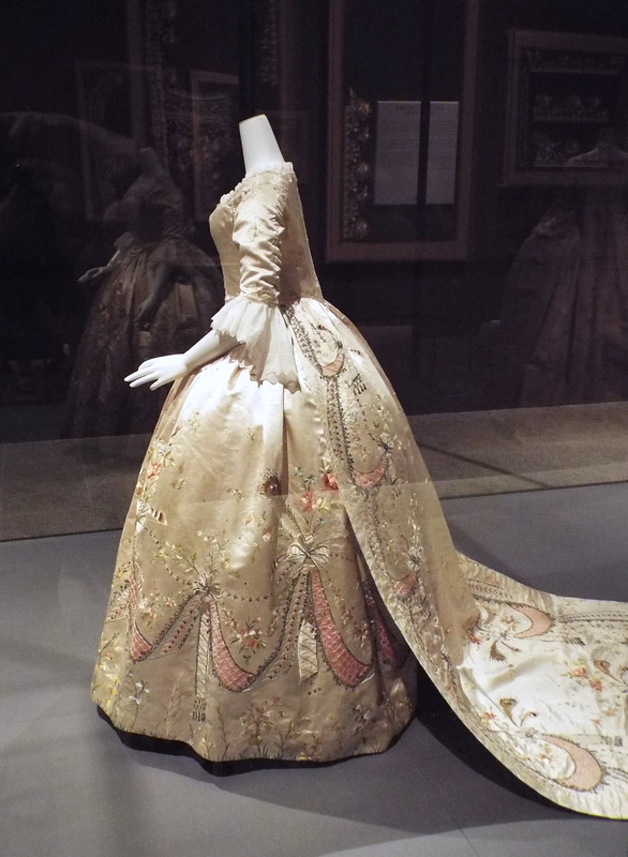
the elbow-length sleeve end-to-end length ... 0.43 m
the elbow-length sleeve width estimate ... 0.16 m
the mannequin @ [214, 341] depth from viewpoint ... 2.79 m
the white lace cuff distance from lens ... 2.71 m
the elbow-length sleeve camera distance ... 2.69 m
